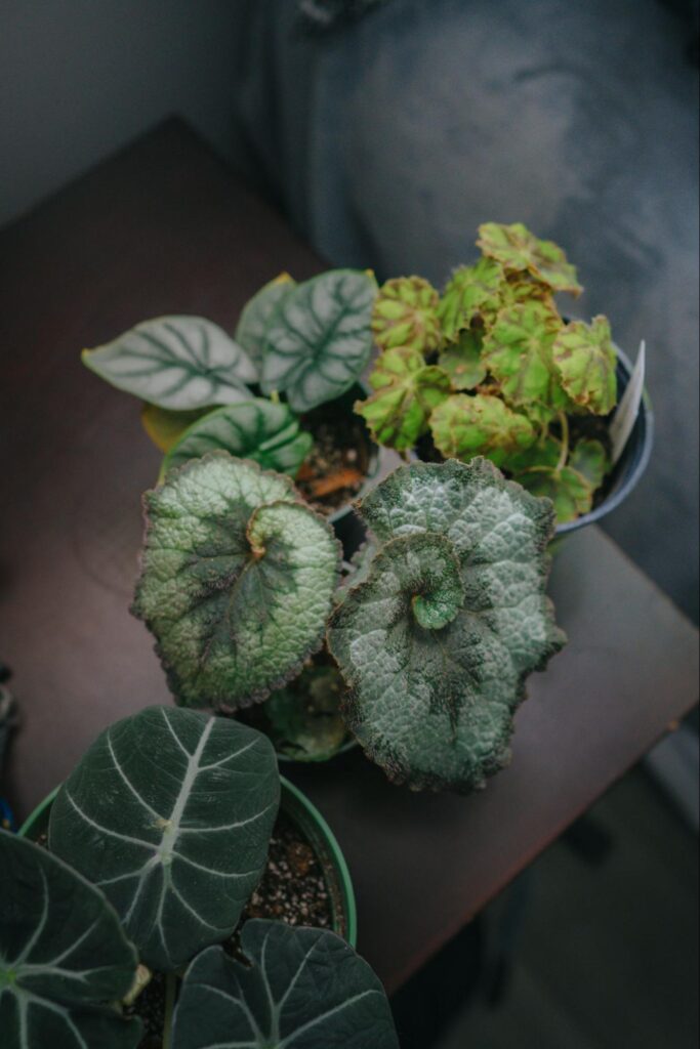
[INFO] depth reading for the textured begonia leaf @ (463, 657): 47.9 centimeters
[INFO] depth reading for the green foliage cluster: 53.0 centimeters
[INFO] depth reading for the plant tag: 56.3 centimeters
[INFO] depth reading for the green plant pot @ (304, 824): 53.3 centimeters
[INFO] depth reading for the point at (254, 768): 46.7 centimeters
